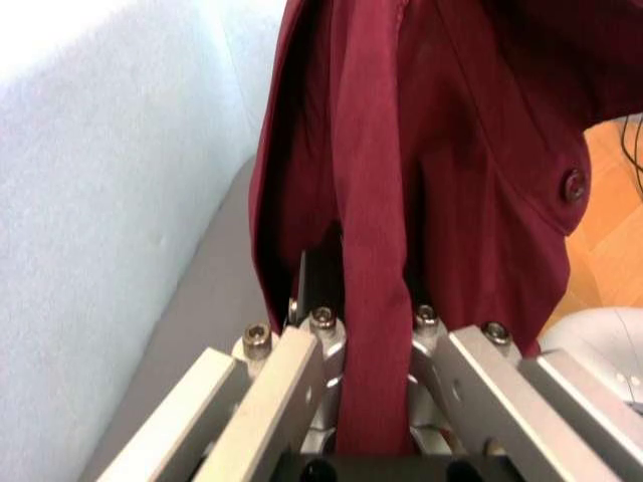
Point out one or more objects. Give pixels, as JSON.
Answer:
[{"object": "shirt", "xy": [372, 251]}]

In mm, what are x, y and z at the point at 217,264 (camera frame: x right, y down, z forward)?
(-209, 33, 672)

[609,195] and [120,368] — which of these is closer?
[120,368]

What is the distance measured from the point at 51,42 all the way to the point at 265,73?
401mm

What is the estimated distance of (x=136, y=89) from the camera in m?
0.52

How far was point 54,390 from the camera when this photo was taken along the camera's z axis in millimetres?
438

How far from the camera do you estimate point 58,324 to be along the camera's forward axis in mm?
436

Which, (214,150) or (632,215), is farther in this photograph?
(632,215)

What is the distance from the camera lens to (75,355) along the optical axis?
0.46 metres

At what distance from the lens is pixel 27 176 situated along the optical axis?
388 millimetres

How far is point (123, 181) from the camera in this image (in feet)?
1.67

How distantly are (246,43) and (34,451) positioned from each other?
2.080 ft

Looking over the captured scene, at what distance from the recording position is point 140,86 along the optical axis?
1.728 ft

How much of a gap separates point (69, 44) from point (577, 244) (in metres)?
1.26

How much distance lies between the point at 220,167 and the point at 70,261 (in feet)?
1.16

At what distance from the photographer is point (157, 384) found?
0.55 m

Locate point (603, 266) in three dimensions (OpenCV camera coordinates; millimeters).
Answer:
(821, 50, 921)

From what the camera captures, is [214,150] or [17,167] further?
[214,150]
